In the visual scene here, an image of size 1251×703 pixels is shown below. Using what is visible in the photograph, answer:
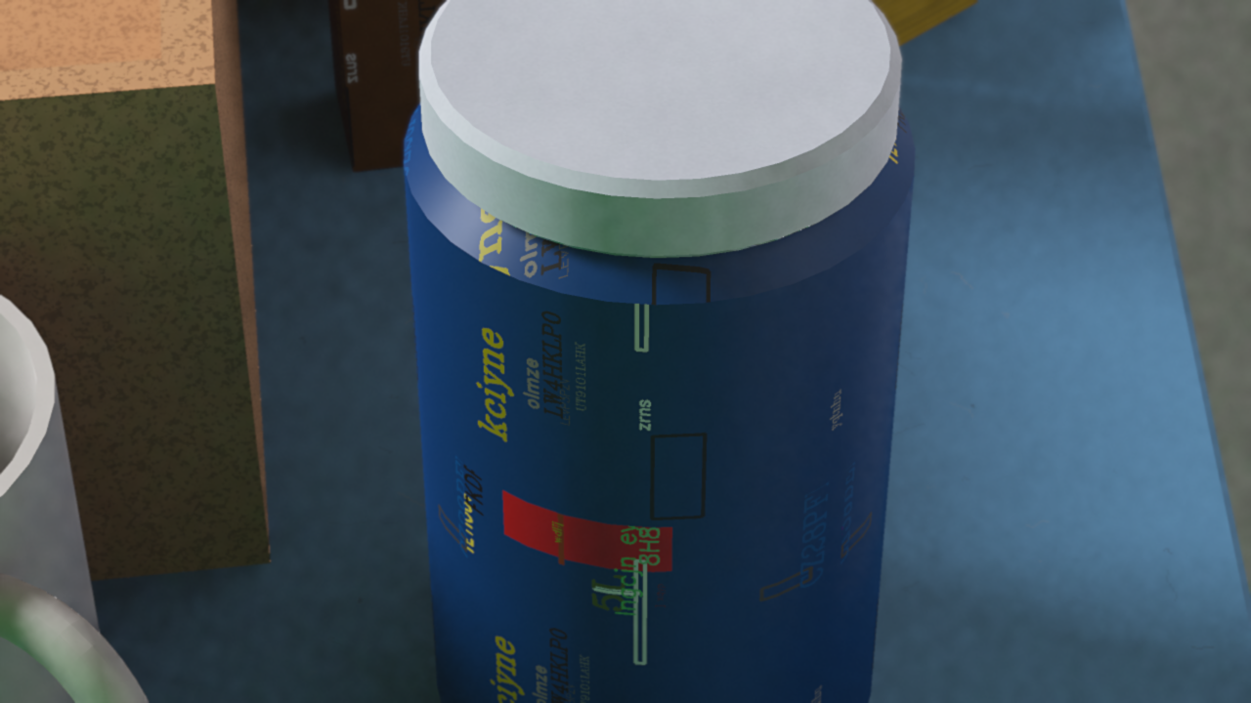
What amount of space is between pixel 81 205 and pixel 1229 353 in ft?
1.537

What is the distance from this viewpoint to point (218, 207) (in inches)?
19.91

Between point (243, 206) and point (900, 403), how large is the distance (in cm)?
15.4

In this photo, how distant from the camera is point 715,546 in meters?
0.457

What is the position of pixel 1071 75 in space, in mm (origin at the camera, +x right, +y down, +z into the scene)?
(116, -72, 705)

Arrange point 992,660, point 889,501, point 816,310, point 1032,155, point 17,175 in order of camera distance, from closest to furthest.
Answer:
point 816,310 → point 17,175 → point 992,660 → point 889,501 → point 1032,155

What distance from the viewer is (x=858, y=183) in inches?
16.95

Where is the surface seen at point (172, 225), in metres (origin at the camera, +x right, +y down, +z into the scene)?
(-0.085, -0.024, 0.507)

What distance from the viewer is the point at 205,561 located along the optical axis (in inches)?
22.13

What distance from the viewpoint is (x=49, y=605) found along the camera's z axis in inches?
17.26

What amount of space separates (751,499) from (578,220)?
0.063 m

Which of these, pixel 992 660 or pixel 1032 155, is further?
pixel 1032 155

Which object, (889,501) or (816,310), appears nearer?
(816,310)

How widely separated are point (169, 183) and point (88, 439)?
64 mm

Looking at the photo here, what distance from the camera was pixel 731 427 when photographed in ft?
1.445

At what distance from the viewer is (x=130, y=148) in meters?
0.495

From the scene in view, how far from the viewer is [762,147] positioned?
420 mm
